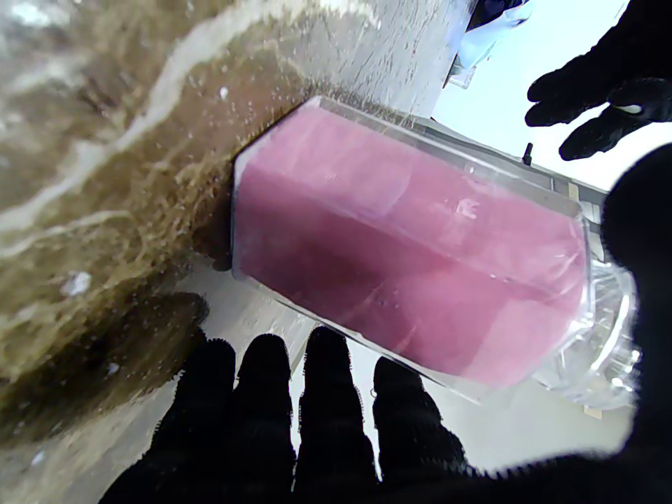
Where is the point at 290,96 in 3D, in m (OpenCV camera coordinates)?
(-0.016, -0.055, 0.135)

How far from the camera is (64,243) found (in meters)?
0.07

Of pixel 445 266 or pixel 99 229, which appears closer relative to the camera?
pixel 99 229

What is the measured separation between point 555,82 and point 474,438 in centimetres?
48.3

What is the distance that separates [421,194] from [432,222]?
0.01 meters

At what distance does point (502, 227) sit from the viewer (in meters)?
0.11

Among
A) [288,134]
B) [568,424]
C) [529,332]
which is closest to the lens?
[529,332]

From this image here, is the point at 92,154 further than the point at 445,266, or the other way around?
the point at 445,266

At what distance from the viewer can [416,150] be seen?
12.7 centimetres

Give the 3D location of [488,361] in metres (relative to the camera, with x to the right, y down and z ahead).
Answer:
(0.044, 0.032, 0.110)

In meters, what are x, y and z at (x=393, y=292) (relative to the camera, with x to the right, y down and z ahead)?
(0.017, 0.012, 0.112)

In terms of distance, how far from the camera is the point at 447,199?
114 mm

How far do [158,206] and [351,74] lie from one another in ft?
0.42

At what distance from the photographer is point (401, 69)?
287mm

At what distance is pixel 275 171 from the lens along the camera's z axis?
0.11m

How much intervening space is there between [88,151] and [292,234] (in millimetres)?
60

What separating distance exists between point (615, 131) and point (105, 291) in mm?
247

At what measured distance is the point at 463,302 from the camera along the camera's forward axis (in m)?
0.10

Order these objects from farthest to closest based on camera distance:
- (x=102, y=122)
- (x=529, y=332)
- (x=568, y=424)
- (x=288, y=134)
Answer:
(x=568, y=424) → (x=288, y=134) → (x=529, y=332) → (x=102, y=122)

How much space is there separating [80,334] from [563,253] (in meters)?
0.12

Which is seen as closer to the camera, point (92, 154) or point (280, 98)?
point (92, 154)

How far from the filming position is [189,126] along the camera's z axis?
0.09 meters

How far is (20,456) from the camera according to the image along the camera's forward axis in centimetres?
8.6
